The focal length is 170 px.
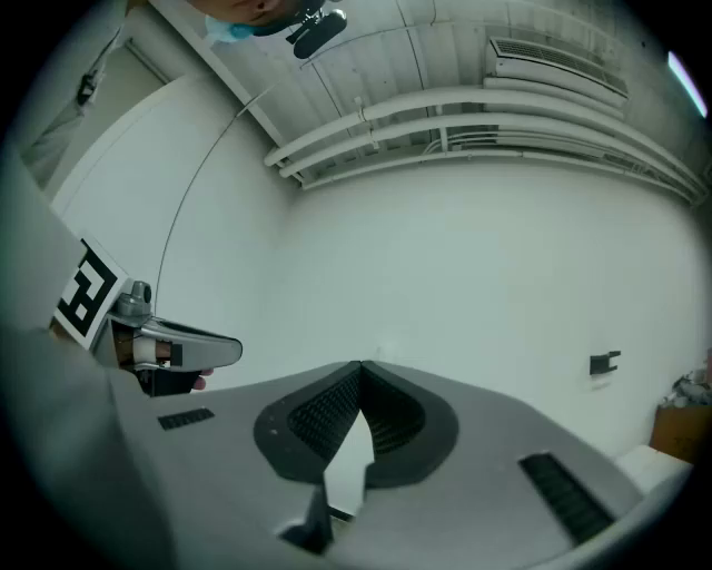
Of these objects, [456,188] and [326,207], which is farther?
[326,207]

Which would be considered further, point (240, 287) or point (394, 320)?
point (240, 287)

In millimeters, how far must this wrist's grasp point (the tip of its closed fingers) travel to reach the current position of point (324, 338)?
882

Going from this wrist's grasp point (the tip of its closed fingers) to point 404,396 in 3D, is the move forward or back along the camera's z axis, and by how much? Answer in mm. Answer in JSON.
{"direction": "back", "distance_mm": 38}

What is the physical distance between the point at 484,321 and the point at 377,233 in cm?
77.5

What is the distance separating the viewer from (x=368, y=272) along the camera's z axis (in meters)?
0.969

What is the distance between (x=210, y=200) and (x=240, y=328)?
3.168 ft

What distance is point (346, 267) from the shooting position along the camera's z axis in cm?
104.1

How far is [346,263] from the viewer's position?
105.3cm

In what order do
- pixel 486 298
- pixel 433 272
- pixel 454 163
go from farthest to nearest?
pixel 454 163, pixel 433 272, pixel 486 298

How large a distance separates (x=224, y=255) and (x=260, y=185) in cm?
74.6

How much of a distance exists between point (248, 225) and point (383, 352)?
4.466 ft

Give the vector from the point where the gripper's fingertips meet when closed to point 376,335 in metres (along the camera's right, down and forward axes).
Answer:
(0.098, 0.213, 0.716)

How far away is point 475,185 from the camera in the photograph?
2.941 ft

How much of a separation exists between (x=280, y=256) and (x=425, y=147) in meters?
1.616

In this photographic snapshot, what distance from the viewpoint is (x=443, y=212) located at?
921 mm

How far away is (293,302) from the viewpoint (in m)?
1.113

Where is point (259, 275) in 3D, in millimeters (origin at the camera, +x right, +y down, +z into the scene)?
(-809, -62, 1259)

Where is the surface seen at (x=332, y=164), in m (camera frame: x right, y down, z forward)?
(-0.289, -1.296, 1.598)

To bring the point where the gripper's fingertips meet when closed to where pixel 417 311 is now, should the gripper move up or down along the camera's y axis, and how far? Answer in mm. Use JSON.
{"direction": "down", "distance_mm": 84}

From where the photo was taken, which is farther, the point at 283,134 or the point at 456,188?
the point at 283,134

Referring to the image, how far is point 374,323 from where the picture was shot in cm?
84.9

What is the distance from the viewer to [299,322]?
3.392 feet

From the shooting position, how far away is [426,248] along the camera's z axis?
883 mm

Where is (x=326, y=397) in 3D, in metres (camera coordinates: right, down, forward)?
(-0.016, 0.056, 0.072)

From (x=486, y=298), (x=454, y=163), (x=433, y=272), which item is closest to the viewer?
(x=486, y=298)

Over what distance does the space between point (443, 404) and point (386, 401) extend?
1.29 inches
